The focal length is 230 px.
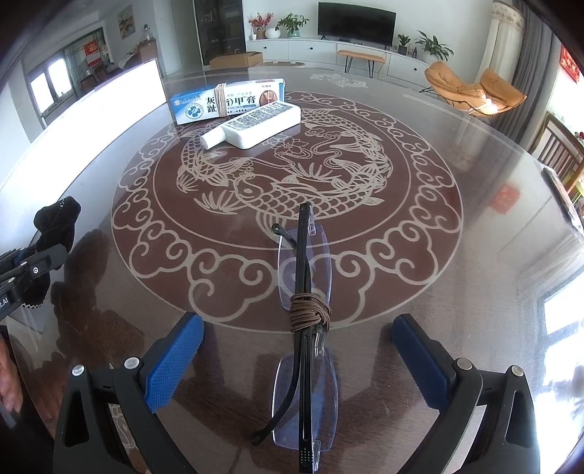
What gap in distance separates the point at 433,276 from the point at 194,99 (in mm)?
301

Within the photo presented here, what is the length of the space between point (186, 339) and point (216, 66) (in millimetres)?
3229

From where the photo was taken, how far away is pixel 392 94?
30.6cm

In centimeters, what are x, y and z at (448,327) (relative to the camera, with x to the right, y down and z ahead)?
(9.2, 4.7, 10.8)

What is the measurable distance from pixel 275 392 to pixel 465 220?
192mm

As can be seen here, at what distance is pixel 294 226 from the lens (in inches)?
5.75

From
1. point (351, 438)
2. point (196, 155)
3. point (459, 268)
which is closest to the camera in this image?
point (351, 438)

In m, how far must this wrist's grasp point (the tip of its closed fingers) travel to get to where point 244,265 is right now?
0.042

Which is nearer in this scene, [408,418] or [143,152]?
[408,418]

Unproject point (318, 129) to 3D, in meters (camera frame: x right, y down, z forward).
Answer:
(0.024, -0.129, 0.215)

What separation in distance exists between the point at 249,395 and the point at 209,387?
0.071 feet

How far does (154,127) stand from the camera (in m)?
0.248

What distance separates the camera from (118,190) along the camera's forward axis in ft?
0.577

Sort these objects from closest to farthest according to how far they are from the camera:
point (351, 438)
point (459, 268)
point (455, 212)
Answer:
point (351, 438)
point (459, 268)
point (455, 212)

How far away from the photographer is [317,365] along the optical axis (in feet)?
0.335

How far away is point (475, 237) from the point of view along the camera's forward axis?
0.143 meters

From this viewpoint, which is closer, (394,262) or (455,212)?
(394,262)

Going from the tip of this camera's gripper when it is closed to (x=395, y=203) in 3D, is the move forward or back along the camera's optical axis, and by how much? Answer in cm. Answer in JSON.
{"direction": "forward", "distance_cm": 3.0}

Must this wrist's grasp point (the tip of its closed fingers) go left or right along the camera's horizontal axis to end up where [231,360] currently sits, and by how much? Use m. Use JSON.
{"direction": "left", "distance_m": 0.034}

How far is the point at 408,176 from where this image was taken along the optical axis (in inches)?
6.98

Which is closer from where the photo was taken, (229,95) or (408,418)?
(408,418)

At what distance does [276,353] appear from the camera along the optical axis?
105 mm

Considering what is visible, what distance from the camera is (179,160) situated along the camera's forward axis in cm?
19.2

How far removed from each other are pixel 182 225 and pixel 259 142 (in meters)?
0.111

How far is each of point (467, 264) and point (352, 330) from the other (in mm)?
103

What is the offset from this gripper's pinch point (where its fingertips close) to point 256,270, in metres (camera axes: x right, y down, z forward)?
(-0.024, -0.024, 0.001)

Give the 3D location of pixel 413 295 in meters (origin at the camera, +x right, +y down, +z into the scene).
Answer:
(0.071, 0.027, 0.121)
